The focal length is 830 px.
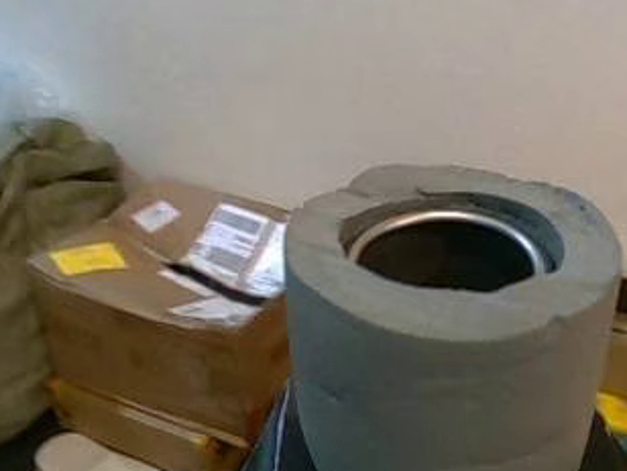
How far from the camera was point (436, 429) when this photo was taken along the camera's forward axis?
6.0cm

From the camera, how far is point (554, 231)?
70mm

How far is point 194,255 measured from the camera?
51.33 inches

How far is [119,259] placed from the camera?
1.263 metres

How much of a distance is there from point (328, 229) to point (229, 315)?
3.553 ft

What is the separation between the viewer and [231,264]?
4.232 ft

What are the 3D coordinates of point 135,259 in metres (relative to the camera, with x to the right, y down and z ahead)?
(-0.268, 0.037, 1.270)

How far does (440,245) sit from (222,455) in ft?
3.962

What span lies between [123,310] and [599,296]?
1.138m

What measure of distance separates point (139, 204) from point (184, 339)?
1.076 feet

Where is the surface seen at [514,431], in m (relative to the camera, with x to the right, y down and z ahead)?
(0.015, 0.015, 0.061)

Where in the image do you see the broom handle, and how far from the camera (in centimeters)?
[442,378], 5.8 centimeters

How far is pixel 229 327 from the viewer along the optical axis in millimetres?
1104

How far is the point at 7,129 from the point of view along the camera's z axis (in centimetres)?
130.8

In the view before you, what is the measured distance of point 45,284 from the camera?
1222 millimetres
